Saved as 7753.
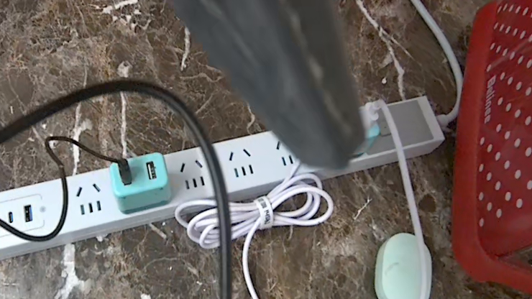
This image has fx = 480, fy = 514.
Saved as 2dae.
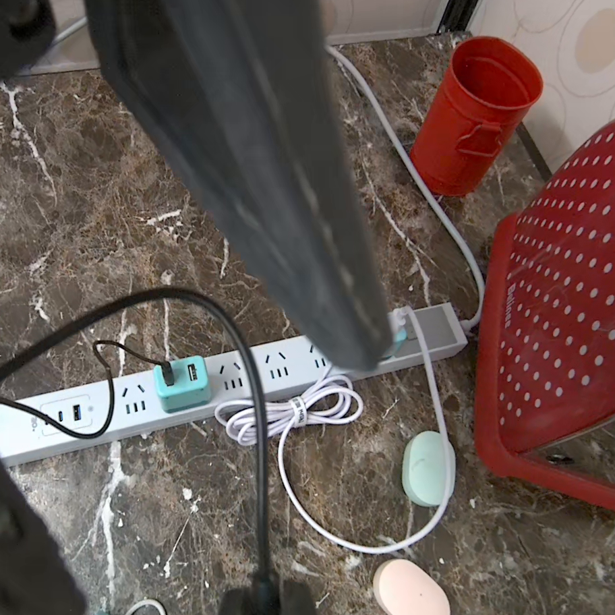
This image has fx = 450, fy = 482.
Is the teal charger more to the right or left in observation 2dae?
left
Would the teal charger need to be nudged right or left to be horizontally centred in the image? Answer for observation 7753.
right
